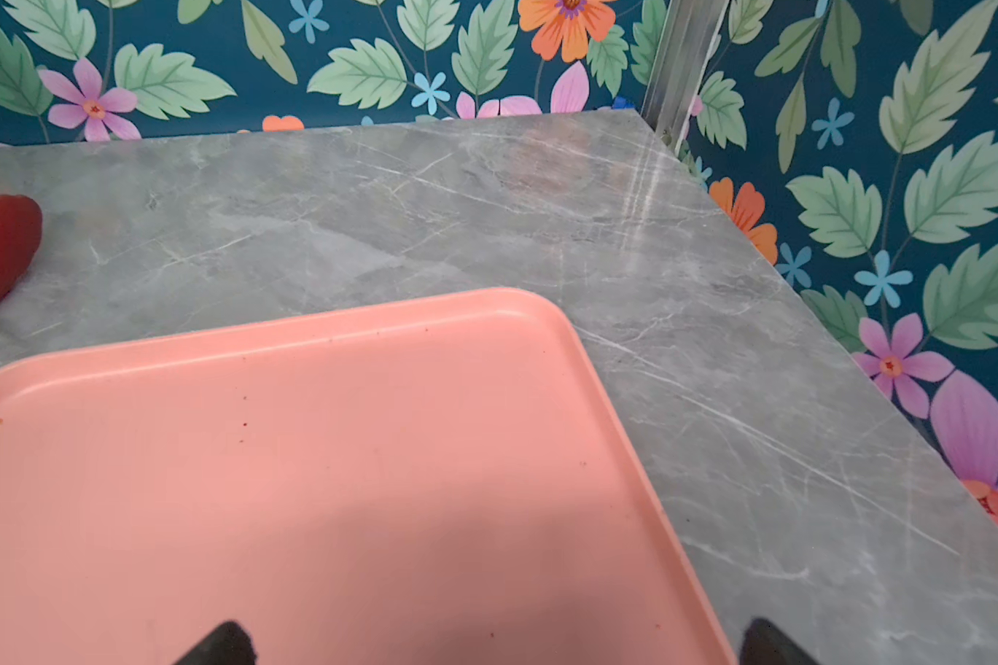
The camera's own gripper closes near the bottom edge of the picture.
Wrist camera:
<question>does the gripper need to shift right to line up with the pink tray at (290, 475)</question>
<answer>No</answer>
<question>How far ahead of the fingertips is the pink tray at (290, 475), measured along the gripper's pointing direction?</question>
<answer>Around 9.6 cm to go.</answer>
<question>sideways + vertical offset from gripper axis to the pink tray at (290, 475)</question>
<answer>The gripper should go 7.9 cm to the left and 3.8 cm down.</answer>
